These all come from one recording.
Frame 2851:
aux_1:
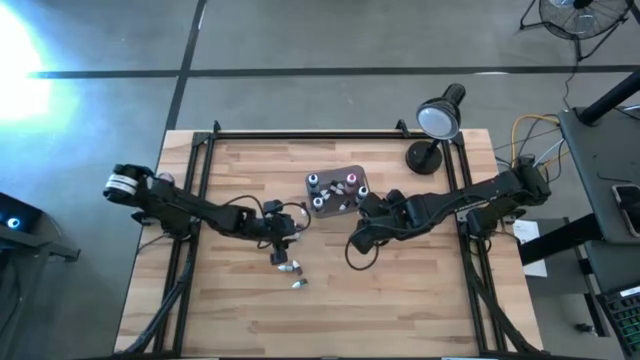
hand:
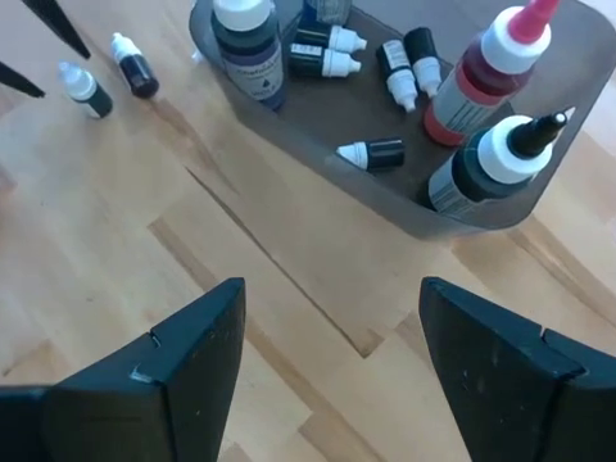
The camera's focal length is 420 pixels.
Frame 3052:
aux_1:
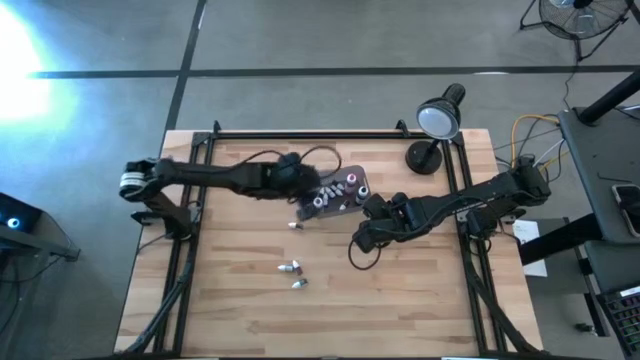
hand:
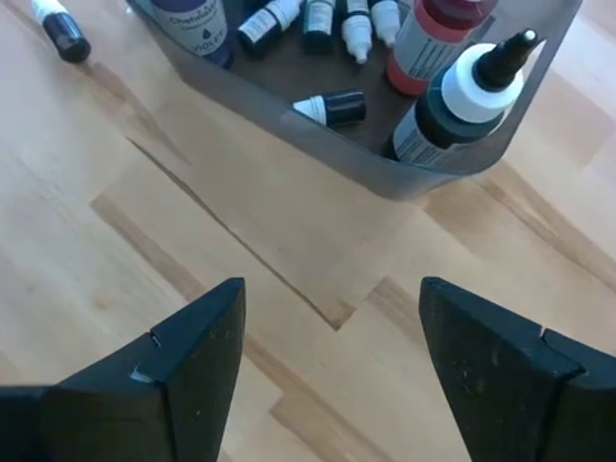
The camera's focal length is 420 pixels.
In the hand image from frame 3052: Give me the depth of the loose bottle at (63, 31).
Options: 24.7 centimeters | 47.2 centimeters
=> 24.7 centimeters
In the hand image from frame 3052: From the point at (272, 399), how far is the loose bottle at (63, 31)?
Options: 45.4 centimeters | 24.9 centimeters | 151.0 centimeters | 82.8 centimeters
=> 24.9 centimeters
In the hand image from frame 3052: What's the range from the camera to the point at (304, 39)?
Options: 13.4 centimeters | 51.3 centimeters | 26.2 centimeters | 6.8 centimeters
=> 26.2 centimeters
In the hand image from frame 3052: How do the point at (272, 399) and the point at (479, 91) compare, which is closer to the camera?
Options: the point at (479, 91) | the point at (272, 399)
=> the point at (479, 91)
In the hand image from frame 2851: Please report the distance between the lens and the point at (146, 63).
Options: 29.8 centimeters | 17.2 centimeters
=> 29.8 centimeters
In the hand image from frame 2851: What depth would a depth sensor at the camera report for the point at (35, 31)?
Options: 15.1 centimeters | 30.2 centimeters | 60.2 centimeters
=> 30.2 centimeters
